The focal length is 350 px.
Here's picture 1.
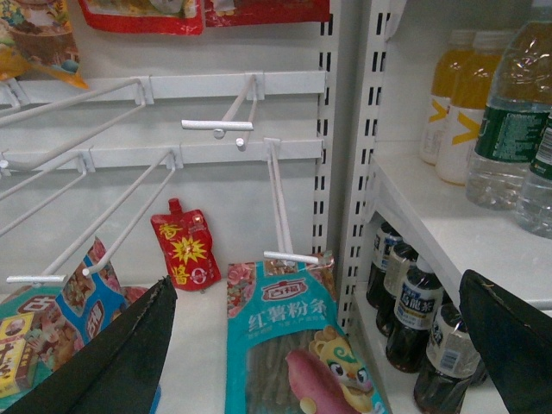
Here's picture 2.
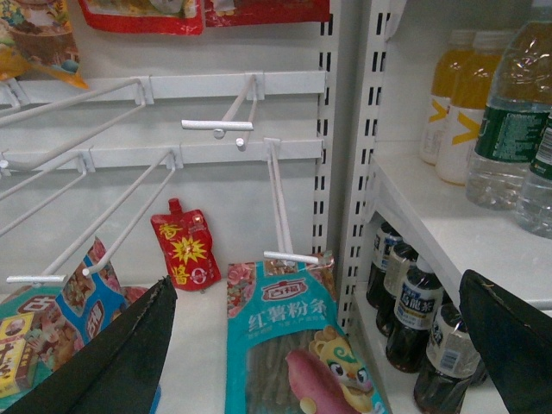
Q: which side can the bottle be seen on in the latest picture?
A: Right
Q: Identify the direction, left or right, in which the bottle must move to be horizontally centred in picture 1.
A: Left
